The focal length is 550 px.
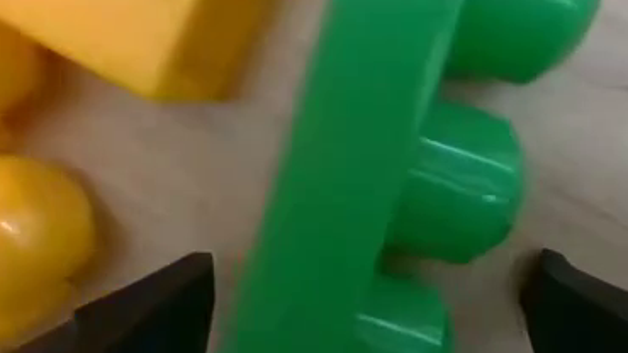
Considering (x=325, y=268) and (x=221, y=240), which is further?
(x=221, y=240)

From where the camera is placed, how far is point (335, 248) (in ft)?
0.273

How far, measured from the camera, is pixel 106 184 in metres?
0.120

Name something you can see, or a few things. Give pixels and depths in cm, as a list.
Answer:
- long green brick (396, 209): 8.7 cm

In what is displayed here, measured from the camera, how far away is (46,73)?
11.7cm

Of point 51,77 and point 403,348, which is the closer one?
point 403,348

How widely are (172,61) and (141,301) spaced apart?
36mm

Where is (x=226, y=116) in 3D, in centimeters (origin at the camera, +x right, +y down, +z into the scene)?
(-1.8, -1.2, 11.3)

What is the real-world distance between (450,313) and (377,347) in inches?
1.11

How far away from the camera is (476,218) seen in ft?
0.280

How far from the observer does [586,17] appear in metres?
0.081

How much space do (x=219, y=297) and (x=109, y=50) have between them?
0.191 ft

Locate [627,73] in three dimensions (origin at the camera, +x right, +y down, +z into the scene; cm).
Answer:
(5.8, -1.9, 10.0)

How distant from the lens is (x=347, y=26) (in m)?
0.077

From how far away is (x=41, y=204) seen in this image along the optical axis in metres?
0.100

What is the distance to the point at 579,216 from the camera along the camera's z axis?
0.105 metres

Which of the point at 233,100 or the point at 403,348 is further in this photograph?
the point at 233,100
